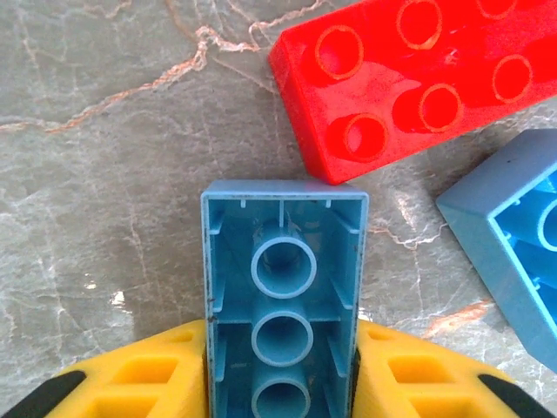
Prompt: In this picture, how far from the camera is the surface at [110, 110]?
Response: 7.9 centimetres

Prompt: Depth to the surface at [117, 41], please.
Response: 7.6 centimetres

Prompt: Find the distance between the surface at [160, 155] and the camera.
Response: 8.2 centimetres

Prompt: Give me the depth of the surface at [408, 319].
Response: 10.3 centimetres

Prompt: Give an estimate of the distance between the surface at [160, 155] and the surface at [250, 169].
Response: 2.2 centimetres

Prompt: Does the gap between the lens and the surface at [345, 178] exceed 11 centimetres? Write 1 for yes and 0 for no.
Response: 0

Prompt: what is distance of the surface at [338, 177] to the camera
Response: 7.1 centimetres

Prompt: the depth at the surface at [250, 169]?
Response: 8.6 centimetres

